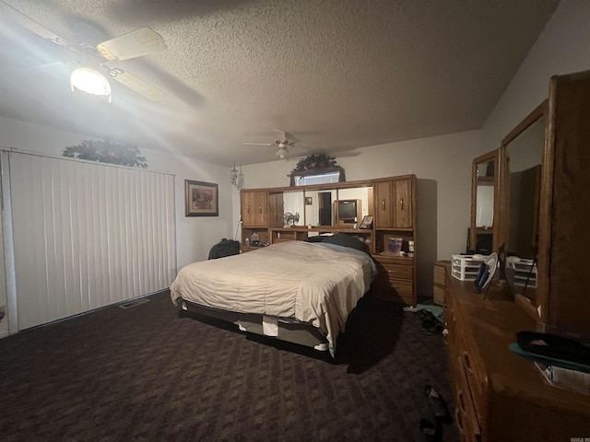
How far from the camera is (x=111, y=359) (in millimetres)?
2098

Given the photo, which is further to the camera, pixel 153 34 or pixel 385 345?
pixel 385 345

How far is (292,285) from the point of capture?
2.03 m

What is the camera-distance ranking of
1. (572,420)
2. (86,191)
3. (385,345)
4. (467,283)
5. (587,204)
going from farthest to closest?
(86,191) → (385,345) → (467,283) → (587,204) → (572,420)

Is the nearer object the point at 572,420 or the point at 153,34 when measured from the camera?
the point at 572,420

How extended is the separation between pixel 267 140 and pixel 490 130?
2832 millimetres

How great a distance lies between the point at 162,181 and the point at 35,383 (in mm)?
3021

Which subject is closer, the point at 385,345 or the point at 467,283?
the point at 467,283

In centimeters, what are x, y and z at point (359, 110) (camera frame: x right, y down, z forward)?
(71, -121, 249)

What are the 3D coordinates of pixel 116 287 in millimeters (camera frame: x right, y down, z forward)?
(-2717, 1018, 3443)

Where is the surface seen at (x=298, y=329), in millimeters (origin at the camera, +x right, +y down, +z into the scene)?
(30, 995, 2076)

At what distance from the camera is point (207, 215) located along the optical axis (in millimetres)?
4906

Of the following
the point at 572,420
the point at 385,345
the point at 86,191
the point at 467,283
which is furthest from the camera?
the point at 86,191

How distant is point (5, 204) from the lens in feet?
8.39

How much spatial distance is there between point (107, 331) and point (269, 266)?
2016 millimetres

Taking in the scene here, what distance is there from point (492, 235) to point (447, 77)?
4.42 feet

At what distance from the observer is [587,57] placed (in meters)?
1.04

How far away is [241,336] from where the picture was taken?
2.49m

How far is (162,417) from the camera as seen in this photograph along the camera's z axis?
1.48 m

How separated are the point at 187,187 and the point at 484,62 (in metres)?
4.55

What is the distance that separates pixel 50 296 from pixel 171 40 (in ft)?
11.2

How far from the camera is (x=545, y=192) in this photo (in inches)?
34.2

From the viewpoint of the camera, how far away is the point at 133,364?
2029 mm
